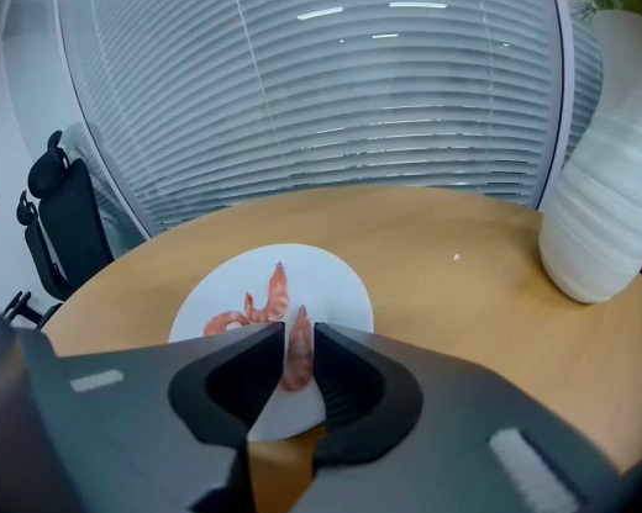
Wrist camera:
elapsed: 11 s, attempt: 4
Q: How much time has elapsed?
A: 11 seconds have elapsed.
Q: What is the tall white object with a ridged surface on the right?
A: A vase
Q: The plate at (338, 289): less than 9 cm from camera? (yes/no)
A: No.
Q: Work out whether the surface at (320, 273) or the surface at (221, 126) is the more distant one.
A: surface at (221, 126)
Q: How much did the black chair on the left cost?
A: The photo can't show what the chair cost.
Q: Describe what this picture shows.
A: A dark gripper holds a shrimp over a white plate with more shrimp on it, on a wooden table with a white vase, in front of a window with closed blinds.
Q: How far is the plate at (338, 289) from the surface at (221, 126) in cm? Leave out the unit.
A: 33.1
